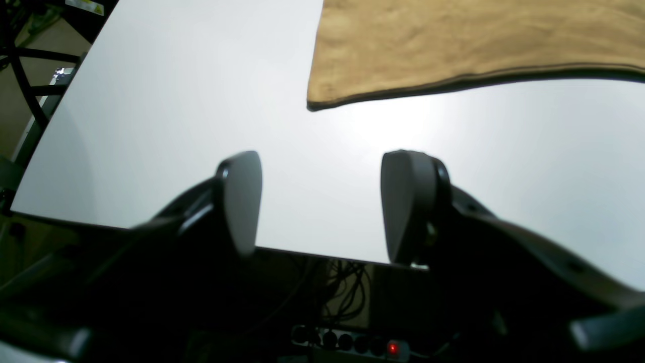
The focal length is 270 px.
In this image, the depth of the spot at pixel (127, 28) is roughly 29.5 cm.
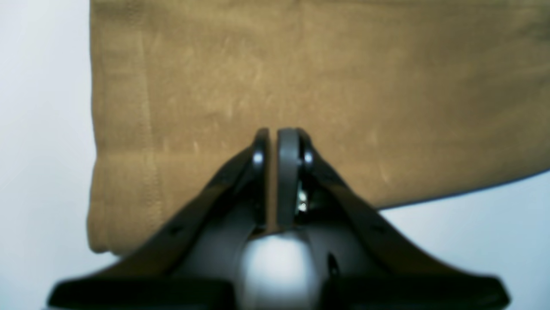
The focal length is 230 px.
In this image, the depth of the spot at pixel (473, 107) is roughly 15.4 cm.
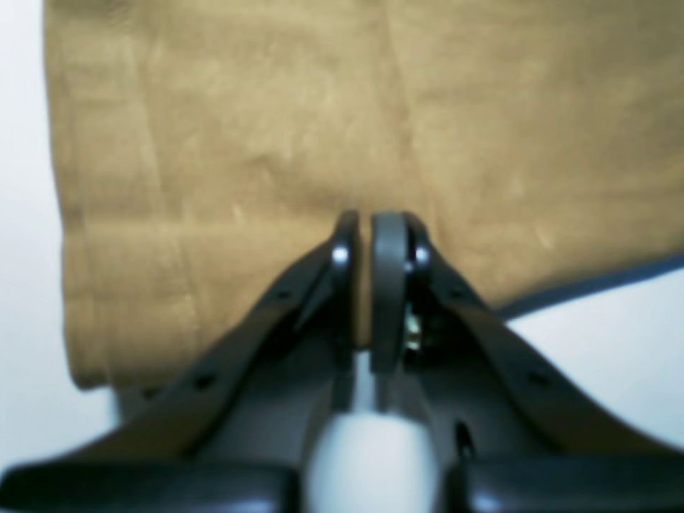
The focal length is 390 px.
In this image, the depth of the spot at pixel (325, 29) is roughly 14.2 cm.
